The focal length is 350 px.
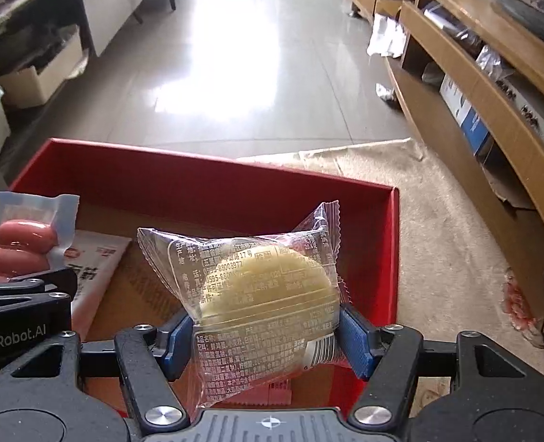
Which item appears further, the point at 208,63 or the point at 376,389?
the point at 208,63

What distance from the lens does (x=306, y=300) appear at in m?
0.119

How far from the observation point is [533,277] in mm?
420

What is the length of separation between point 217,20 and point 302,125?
79.1 cm

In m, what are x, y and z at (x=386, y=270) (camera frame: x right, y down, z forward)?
(0.063, 0.027, 0.187)

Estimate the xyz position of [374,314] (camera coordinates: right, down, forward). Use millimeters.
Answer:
(58, 53, 192)

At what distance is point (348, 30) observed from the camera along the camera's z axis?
1217 mm

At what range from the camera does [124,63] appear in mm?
1006

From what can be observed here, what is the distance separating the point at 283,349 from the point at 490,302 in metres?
0.206

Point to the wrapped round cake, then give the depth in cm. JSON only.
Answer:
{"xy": [271, 288], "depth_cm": 11.7}

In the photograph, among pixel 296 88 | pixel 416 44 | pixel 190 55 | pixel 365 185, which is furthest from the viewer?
pixel 190 55

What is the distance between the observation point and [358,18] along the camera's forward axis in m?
1.328

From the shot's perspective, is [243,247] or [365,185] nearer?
[243,247]

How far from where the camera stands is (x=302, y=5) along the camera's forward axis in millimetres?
1394

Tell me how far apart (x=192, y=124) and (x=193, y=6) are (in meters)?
0.956

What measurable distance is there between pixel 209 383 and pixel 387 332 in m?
0.063

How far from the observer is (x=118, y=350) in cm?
7.8

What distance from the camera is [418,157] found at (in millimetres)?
325
